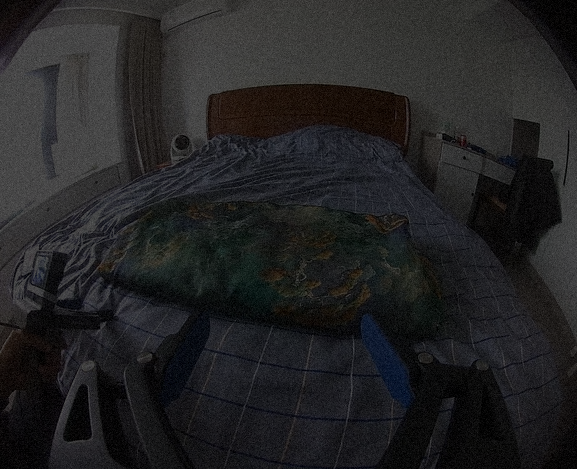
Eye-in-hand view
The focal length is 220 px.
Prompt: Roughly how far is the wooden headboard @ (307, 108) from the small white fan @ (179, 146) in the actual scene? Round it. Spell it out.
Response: one hundred thirty-one centimetres

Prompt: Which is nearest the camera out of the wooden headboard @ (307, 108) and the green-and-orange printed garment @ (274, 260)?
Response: the green-and-orange printed garment

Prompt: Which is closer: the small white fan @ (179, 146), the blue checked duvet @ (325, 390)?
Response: the blue checked duvet

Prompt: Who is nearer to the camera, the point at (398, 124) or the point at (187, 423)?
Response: the point at (187, 423)

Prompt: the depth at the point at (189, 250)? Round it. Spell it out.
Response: thirty-one centimetres

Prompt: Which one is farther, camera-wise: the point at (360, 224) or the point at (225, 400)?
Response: the point at (360, 224)

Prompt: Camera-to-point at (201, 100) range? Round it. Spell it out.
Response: one hundred seventy-seven centimetres

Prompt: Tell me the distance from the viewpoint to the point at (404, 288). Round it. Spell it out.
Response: twenty-five centimetres

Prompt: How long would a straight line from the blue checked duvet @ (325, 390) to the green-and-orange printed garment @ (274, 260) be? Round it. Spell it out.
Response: seventeen centimetres

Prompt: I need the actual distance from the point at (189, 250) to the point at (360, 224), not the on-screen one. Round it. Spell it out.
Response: thirty centimetres

